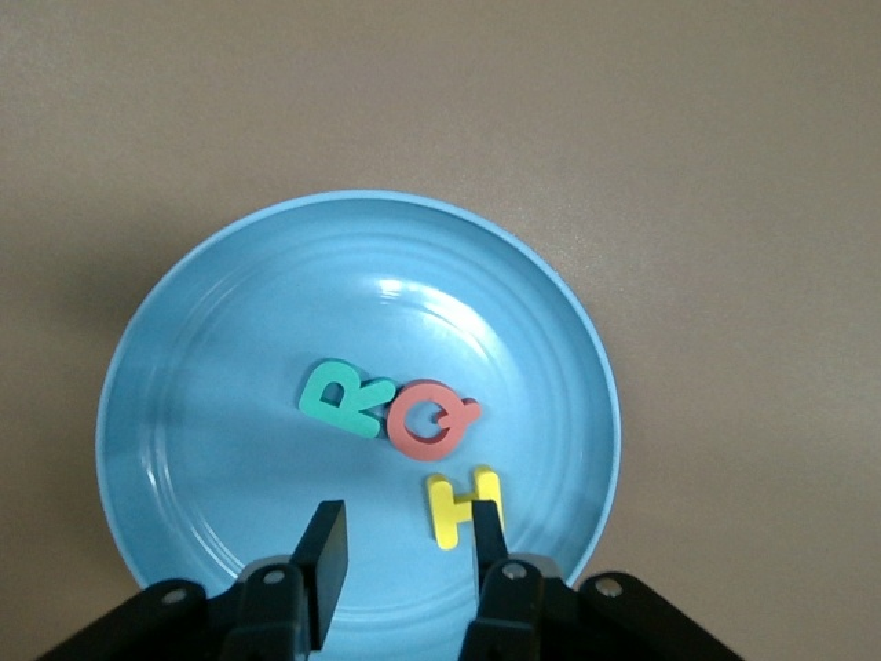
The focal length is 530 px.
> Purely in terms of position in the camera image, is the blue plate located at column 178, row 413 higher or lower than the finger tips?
higher
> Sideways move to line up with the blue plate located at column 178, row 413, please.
left: 92 mm
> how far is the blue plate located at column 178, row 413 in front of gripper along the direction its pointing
46 mm
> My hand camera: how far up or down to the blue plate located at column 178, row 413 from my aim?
up: 23 mm
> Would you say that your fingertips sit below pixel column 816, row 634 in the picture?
no
